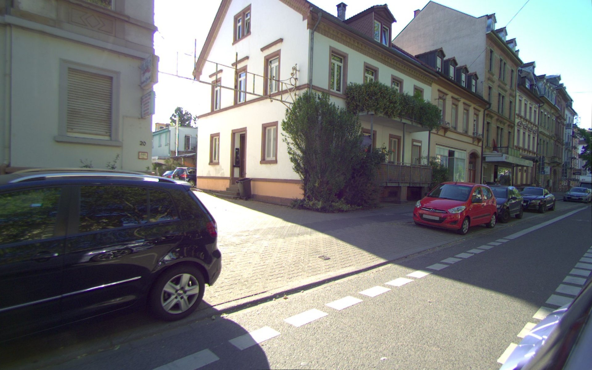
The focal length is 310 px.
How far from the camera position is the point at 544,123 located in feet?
139

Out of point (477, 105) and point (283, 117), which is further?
point (477, 105)

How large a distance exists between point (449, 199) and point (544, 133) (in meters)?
45.6

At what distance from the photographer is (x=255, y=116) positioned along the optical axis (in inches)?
645

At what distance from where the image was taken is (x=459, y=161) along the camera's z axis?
24558 mm

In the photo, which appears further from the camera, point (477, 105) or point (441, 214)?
point (477, 105)

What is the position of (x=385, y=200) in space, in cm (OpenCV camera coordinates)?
(526, 102, 1727)

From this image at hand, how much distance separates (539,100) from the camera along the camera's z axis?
40.5m

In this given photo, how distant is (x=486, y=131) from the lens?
28.0 metres

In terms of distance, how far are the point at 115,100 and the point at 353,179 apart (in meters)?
10.0

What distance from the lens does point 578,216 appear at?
48.2ft

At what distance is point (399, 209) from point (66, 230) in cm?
1325

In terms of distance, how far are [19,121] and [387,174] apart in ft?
44.6

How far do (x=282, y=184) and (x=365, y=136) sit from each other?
14.8 feet

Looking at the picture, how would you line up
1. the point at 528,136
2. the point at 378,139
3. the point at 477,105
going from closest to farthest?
the point at 378,139
the point at 477,105
the point at 528,136

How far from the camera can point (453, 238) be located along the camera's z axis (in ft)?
28.0

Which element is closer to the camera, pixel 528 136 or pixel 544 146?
pixel 528 136

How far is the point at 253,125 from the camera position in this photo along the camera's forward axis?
1653 cm

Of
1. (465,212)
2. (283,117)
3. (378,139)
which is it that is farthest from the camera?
(378,139)

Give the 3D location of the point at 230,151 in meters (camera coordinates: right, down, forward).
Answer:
(-3.72, -1.74, 18.38)

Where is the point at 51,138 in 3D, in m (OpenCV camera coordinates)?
(-6.00, -1.02, 7.63)

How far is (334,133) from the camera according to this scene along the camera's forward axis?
1180cm

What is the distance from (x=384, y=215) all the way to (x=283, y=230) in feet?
17.0
